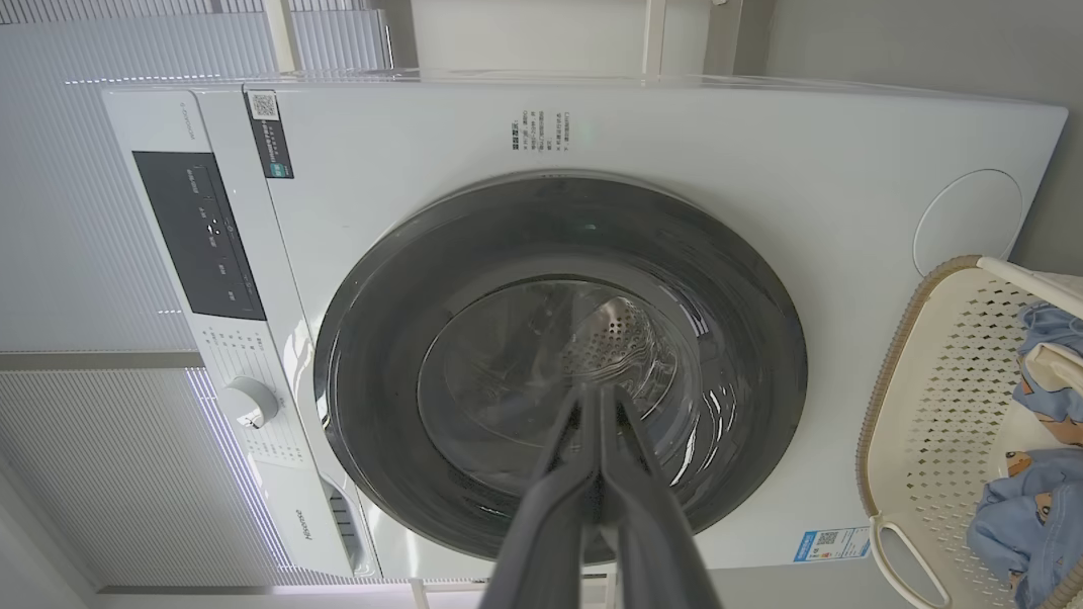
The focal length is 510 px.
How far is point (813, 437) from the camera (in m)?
0.552
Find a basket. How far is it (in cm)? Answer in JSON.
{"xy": [941, 397], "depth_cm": 48.3}
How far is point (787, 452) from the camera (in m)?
0.560
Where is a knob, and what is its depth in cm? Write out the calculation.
Location: (249, 402)
Opposite edges: (231, 381), (265, 421)
Size in the image = sqrt((265 - 231)**2 + (421 - 381)**2) = 52 px
Actual size ~ 5.1 cm
Depth = focal length * actual size / size in the image = 510 * 5.1 / 52 = 50.0 cm
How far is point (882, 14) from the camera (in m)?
0.679
